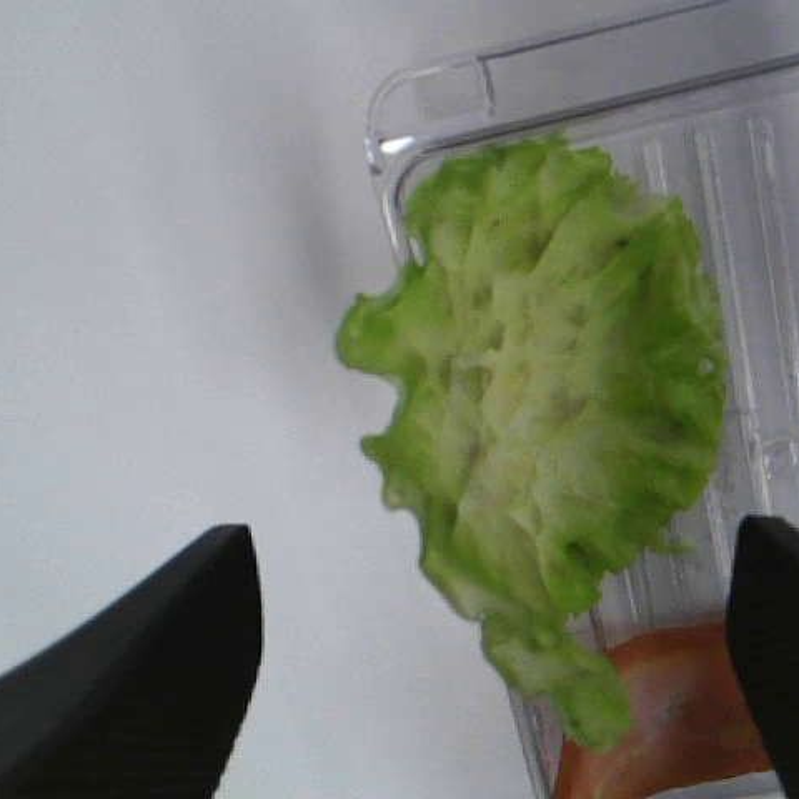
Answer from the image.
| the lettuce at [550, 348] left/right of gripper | right |
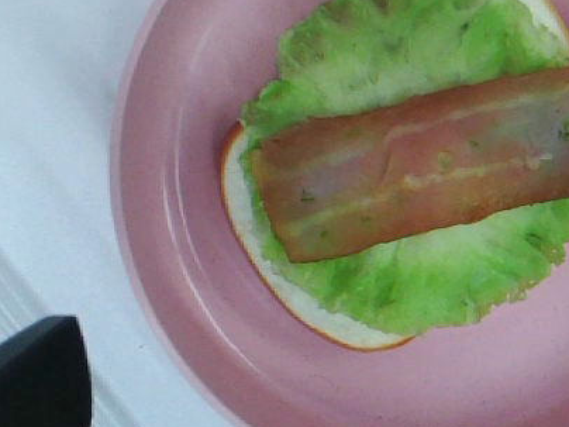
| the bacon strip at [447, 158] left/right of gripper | right |
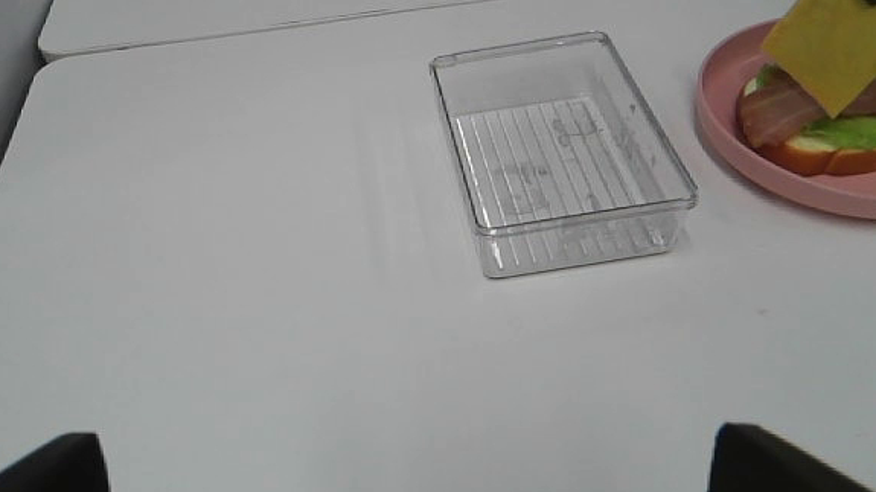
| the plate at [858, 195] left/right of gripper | right |
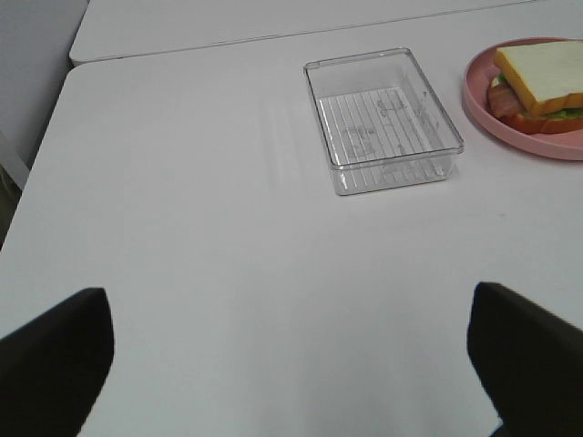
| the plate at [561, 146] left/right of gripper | right |
